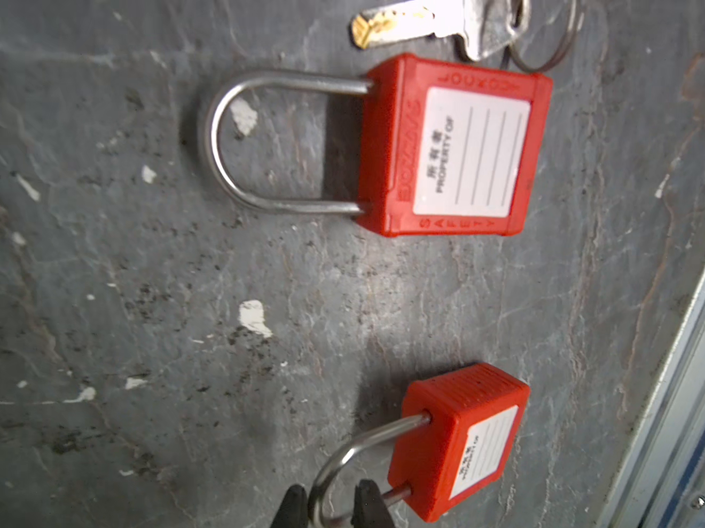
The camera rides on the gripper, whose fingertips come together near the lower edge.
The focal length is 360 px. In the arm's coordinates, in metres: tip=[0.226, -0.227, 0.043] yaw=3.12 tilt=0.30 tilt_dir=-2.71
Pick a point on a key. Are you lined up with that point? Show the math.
Key: pixel (480, 21)
Going straight down, the gripper lands at: (301, 423)
Offset right in the image: about 0.053 m
Offset up in the image: about 0.116 m
Image right, in the arm's axes = (cos(yaw), sin(yaw)) = (cos(3.12), sin(3.12)) = (-1.000, 0.022)
Image up, in the arm's axes = (-sin(yaw), cos(yaw)) = (-0.022, -1.000)
Move = offset right * image right + offset up * image up = 0.053 * (-1.000, 0.022) + 0.116 * (-0.022, -1.000) = (-0.056, -0.115) m
Target = tip + move = (0.226, -0.227) + (-0.056, -0.115) = (0.170, -0.342) m
Length of the move = sqrt((-0.056)^2 + (-0.115)^2) = 0.128 m
Lined up (within 0.02 m)? 0.128 >= 0.02, so no
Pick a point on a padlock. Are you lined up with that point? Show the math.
Padlock: pixel (462, 409)
Going straight down, the gripper lands at: (301, 423)
Offset right in the image: about 0.045 m
Offset up in the image: about 0.015 m
Image right, in the arm's axes = (cos(yaw), sin(yaw)) = (cos(3.12), sin(3.12)) = (-1.000, 0.022)
Image up, in the arm's axes = (-sin(yaw), cos(yaw)) = (-0.022, -1.000)
Move = offset right * image right + offset up * image up = 0.045 * (-1.000, 0.022) + 0.015 * (-0.022, -1.000) = (-0.045, -0.014) m
Target = tip + move = (0.226, -0.227) + (-0.045, -0.014) = (0.181, -0.241) m
Length of the move = sqrt((-0.045)^2 + (-0.014)^2) = 0.047 m
Lined up (within 0.02 m)? 0.047 >= 0.02, so no
